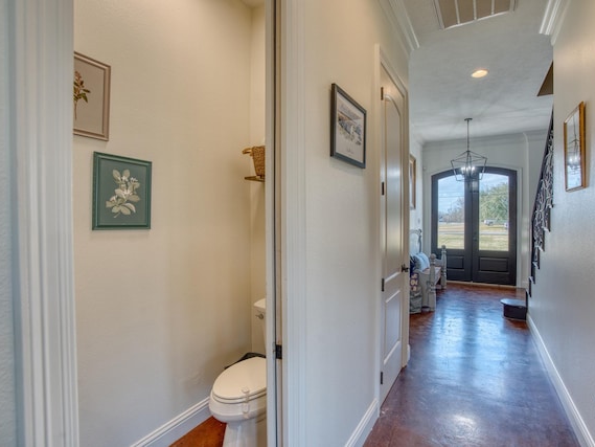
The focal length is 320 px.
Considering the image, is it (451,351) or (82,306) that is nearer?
(82,306)

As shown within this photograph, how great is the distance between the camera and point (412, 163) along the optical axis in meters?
5.77

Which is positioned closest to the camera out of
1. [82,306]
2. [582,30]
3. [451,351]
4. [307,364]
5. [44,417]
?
[44,417]

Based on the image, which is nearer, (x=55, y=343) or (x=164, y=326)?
(x=55, y=343)

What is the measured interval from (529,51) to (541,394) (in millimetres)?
2946

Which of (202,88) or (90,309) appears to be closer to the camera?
(90,309)

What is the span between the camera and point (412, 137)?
5894 millimetres

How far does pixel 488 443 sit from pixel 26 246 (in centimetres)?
234

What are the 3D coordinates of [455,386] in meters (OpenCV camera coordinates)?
(1.21, 1.24, 2.45)

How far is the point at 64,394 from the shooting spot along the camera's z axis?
51 cm

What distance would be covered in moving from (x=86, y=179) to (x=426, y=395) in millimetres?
2545

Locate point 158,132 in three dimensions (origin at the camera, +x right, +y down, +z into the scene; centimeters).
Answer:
(-78, -51, 183)

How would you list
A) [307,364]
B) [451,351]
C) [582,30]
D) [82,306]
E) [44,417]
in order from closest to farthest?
1. [44,417]
2. [307,364]
3. [82,306]
4. [582,30]
5. [451,351]

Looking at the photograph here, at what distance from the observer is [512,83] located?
3.66 meters

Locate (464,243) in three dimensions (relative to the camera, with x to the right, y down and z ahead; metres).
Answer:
(3.31, 0.39, 6.33)

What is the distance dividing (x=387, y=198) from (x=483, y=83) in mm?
2534

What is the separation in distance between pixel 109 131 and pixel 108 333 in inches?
38.8

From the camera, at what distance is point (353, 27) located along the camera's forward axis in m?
1.70

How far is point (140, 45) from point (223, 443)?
2.16 metres

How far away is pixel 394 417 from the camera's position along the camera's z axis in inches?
82.7

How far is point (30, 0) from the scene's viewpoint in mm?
470

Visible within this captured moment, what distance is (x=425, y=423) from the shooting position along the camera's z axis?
2.02m

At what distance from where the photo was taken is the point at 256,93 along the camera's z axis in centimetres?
248
